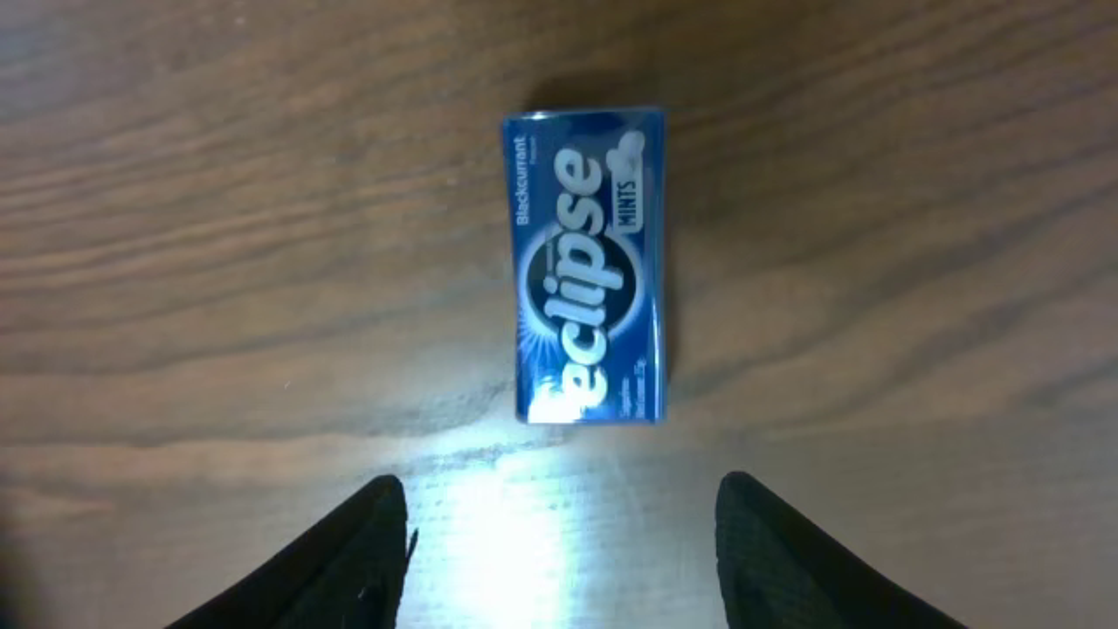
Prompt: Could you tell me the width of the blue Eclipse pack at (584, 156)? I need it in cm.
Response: 3.5 centimetres

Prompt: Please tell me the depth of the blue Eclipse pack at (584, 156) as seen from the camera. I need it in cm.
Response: 13.2 centimetres

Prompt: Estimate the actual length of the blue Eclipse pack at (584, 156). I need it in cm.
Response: 7.5 centimetres

